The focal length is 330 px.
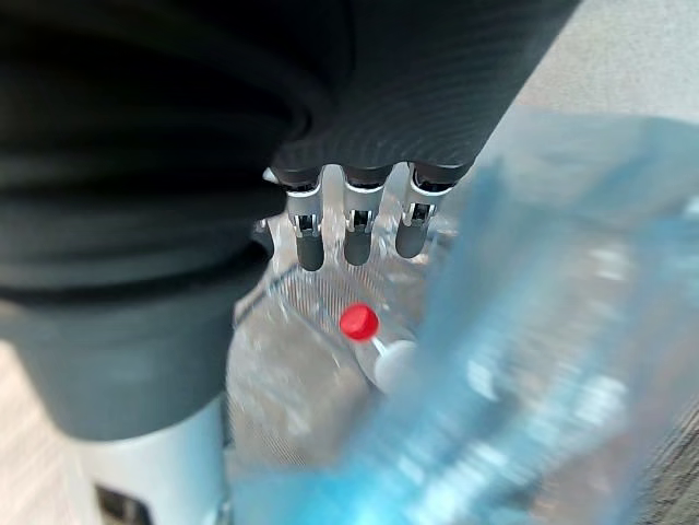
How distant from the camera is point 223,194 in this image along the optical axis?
0.167ft

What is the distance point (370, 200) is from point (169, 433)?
0.396 ft

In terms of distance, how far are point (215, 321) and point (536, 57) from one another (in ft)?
0.261

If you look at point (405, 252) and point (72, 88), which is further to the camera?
point (405, 252)

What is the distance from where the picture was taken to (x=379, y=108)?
6.4 cm

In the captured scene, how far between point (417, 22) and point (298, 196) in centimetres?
8.4

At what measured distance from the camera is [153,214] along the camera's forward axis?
4.5cm

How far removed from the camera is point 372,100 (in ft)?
0.202

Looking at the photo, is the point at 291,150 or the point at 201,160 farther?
the point at 291,150

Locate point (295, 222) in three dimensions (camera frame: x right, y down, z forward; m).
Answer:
(-0.019, -0.024, 0.147)

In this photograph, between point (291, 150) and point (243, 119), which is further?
point (291, 150)

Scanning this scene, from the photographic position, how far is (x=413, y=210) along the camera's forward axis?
14.6 cm

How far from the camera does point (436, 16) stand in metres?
0.049

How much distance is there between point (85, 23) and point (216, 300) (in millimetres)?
39

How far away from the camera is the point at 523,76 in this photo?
0.069 m

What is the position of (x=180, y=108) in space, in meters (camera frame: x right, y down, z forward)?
(-0.020, -0.022, 0.043)

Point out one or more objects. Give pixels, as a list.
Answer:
- red cap [359, 322]

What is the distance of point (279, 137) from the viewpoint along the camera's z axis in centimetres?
6.2
